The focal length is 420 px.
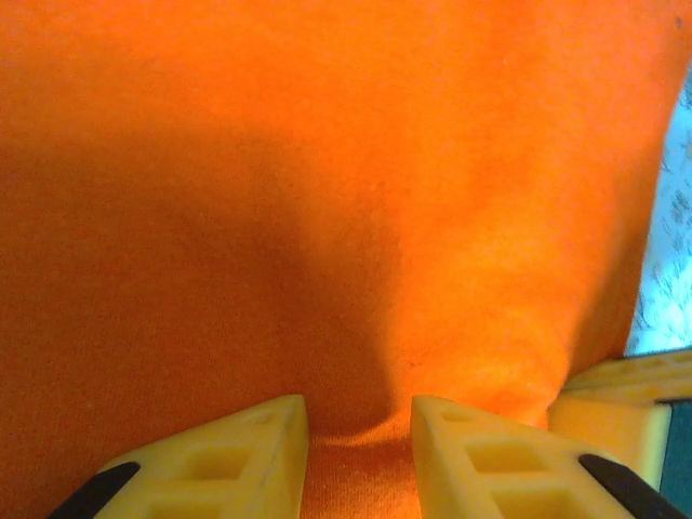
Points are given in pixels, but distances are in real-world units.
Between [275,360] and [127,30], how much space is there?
0.225 ft

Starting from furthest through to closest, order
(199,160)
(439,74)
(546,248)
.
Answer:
(546,248), (439,74), (199,160)

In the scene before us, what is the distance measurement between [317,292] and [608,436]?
10.2 cm

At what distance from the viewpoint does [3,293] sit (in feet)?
0.212

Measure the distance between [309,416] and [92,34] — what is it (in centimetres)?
8.5

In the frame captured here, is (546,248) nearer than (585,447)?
No

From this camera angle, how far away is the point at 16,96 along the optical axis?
6.7cm

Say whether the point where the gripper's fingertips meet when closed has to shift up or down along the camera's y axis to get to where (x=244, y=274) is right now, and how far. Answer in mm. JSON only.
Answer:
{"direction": "up", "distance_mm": 31}

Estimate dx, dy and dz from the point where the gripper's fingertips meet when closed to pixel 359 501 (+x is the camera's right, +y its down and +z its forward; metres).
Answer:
(0.001, 0.023, 0.005)

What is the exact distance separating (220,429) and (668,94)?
22.8cm

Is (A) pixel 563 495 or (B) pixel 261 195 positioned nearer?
(A) pixel 563 495

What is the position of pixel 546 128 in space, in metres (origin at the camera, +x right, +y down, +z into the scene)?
(0.067, -0.045, 0.142)

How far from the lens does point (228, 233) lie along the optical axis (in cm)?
8.5

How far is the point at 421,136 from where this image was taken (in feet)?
0.369

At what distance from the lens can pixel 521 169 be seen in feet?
0.446

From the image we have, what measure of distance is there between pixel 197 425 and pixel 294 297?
0.031 meters

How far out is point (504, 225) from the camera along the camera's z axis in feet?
0.434

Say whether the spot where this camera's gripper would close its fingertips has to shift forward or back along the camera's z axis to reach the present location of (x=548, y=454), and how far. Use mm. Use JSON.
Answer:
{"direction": "back", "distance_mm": 29}

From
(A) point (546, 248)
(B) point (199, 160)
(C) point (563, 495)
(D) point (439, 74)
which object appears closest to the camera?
(C) point (563, 495)

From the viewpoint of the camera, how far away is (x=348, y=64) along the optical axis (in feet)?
0.325

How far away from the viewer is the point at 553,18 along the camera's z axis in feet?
0.462

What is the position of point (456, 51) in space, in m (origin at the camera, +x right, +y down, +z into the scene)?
(0.030, -0.059, 0.118)

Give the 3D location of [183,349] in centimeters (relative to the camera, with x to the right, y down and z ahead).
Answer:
(-3.1, 1.7, 7.9)

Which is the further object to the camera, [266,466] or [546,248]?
[546,248]

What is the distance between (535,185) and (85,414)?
0.450 feet

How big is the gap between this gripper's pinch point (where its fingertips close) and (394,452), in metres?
0.021

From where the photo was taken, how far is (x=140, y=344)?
0.075 metres
